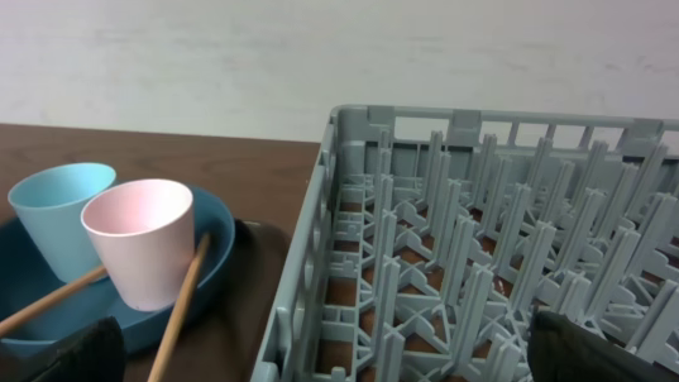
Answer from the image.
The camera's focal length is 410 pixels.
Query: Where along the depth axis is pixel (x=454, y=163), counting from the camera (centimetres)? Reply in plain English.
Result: Pixel (x=454, y=163) appears at a camera distance of 47.0 cm.
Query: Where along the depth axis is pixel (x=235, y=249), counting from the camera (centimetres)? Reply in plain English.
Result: Pixel (x=235, y=249) appears at a camera distance of 38.9 cm.
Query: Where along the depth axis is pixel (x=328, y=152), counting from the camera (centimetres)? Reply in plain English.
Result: Pixel (x=328, y=152) appears at a camera distance of 35.8 cm.
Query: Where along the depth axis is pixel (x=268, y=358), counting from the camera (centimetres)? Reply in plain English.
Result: Pixel (x=268, y=358) appears at a camera distance of 17.7 cm.
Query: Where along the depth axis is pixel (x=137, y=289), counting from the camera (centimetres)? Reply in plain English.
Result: Pixel (x=137, y=289) appears at a camera distance of 29.2 cm.
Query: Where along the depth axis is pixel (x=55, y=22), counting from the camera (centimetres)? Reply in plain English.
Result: Pixel (x=55, y=22) appears at a camera distance of 57.5 cm.
